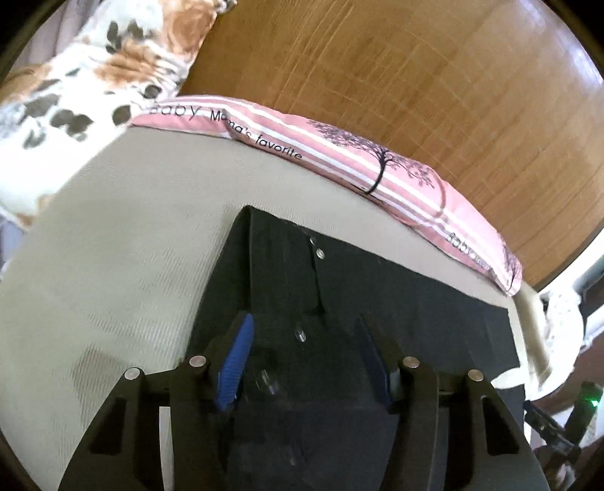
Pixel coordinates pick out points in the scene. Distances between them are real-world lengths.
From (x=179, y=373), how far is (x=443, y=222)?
0.442 metres

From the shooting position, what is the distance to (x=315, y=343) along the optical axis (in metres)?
0.191

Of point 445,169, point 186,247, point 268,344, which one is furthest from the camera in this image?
point 445,169

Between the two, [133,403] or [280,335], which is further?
[280,335]

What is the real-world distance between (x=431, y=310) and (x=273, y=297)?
0.248m

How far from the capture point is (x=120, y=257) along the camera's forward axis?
165 mm

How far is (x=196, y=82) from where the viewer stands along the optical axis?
0.372 metres

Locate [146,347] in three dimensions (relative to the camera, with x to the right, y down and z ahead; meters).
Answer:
(-0.122, 0.072, 0.141)

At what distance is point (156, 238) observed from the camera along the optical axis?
19.2 centimetres

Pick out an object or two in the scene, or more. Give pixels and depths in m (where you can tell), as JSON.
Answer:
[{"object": "pants", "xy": [415, 302], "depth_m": 0.294}, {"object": "floral pillow", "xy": [94, 76]}, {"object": "beige bed cover", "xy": [113, 264], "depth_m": 0.158}]

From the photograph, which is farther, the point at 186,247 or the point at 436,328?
the point at 436,328

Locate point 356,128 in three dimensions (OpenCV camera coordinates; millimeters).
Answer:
(120, -279, 451)

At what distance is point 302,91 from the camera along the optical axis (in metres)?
0.398

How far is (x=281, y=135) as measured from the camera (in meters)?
0.306

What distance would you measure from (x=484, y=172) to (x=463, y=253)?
25.0 cm

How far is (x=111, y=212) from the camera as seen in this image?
17.9 cm

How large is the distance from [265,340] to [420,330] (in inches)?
8.29

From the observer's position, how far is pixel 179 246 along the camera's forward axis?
0.657ft
